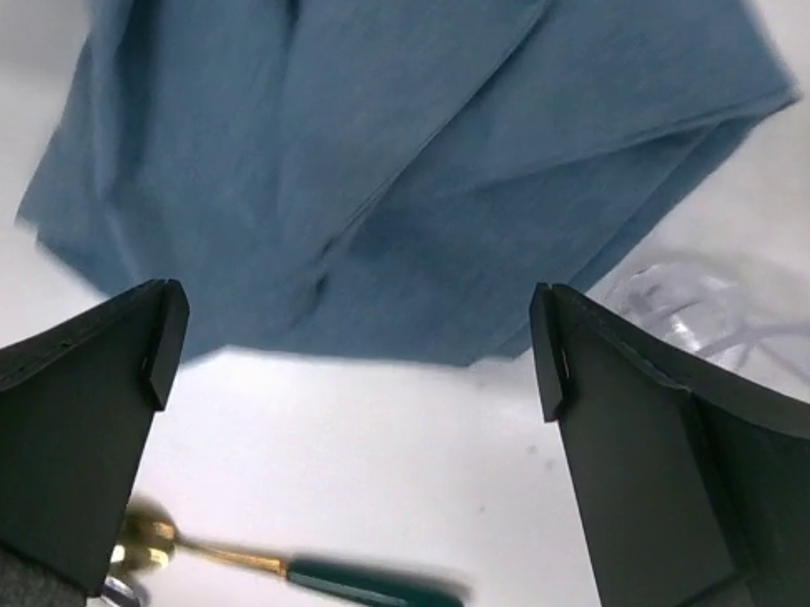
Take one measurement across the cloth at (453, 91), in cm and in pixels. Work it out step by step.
Physical size ≈ 25.5 cm
Endpoints: (72, 91), (792, 91)
Size in the image = 792 - 72 = 720 px
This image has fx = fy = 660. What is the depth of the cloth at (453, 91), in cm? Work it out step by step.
Depth = focal length * physical size / size in the image = 660 * 25.5 / 720 = 23.4 cm
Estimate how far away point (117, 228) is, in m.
0.258
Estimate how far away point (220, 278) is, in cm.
26.4
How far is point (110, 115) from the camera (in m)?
0.225
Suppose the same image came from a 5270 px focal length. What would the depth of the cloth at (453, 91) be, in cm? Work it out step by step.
Depth = focal length * physical size / size in the image = 5270 * 25.5 / 720 = 186.6 cm
